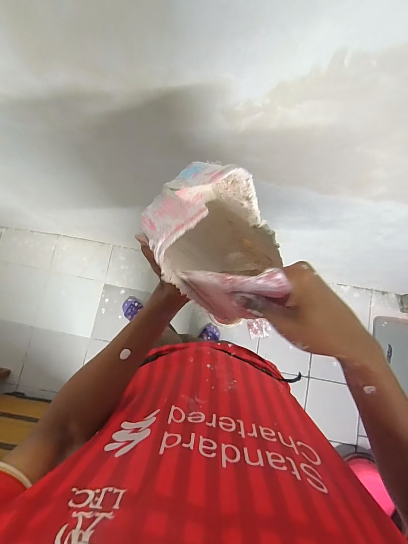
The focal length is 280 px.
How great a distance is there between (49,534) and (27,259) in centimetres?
162.9

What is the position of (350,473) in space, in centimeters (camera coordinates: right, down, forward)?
(15.4, 21.2, 29.8)

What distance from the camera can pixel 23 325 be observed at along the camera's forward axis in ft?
4.838

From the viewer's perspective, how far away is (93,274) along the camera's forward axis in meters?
1.498

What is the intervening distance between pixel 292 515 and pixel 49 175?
1476 mm

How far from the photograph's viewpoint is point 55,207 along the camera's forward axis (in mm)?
1432

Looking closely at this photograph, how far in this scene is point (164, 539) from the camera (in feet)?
0.578

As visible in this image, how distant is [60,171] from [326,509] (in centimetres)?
144.9

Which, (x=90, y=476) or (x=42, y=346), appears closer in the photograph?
(x=90, y=476)

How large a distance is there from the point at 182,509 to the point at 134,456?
2.33 inches

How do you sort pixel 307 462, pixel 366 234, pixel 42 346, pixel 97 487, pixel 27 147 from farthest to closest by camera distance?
pixel 42 346, pixel 27 147, pixel 366 234, pixel 307 462, pixel 97 487

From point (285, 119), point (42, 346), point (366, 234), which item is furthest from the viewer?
point (42, 346)

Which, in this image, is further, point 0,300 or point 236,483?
point 0,300

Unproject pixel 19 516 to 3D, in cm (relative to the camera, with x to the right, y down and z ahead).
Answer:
(-11.9, 15.8, 18.2)

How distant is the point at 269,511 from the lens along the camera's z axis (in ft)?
0.696

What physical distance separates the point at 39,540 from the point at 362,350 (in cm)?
27.9

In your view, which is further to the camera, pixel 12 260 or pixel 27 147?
pixel 12 260

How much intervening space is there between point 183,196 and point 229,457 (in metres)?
0.272

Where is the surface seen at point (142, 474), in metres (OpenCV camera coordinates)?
(-0.048, 0.157, 0.219)

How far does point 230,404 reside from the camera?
35.8cm

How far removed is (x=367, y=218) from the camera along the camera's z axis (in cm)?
75.6

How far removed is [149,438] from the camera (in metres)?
0.262

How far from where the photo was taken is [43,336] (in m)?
1.418
